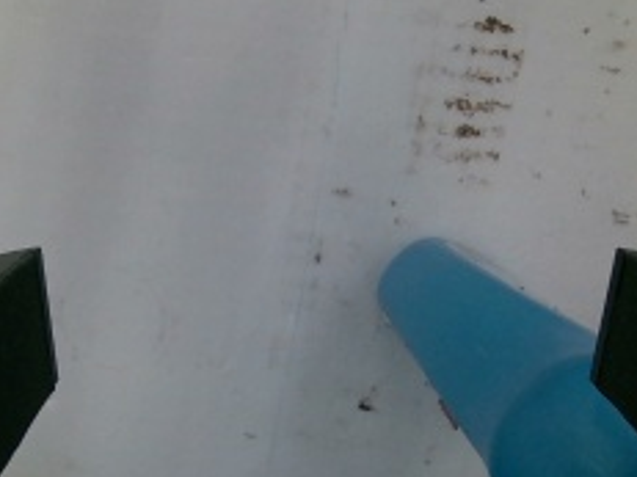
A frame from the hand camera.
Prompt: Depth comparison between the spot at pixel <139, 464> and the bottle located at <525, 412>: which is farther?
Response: the spot at pixel <139, 464>

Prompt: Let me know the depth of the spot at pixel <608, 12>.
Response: 0.267 meters

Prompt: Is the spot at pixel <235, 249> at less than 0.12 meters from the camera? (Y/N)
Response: N

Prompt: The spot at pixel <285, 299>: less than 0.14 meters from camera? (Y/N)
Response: N

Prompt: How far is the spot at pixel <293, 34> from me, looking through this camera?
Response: 0.260 meters

